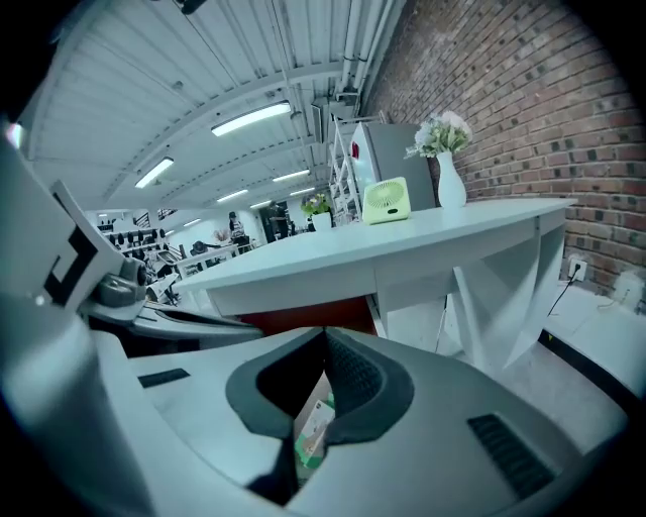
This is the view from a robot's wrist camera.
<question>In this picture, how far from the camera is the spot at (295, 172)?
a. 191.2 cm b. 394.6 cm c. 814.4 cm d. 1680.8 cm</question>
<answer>b. 394.6 cm</answer>
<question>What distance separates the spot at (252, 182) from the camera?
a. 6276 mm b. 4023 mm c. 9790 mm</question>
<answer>b. 4023 mm</answer>
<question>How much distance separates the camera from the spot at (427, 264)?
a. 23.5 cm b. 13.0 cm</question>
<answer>a. 23.5 cm</answer>
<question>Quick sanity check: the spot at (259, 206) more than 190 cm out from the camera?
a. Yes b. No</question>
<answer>a. Yes</answer>
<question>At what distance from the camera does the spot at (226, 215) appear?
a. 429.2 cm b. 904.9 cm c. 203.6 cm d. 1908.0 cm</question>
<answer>a. 429.2 cm</answer>
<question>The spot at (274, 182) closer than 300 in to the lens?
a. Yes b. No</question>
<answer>a. Yes</answer>
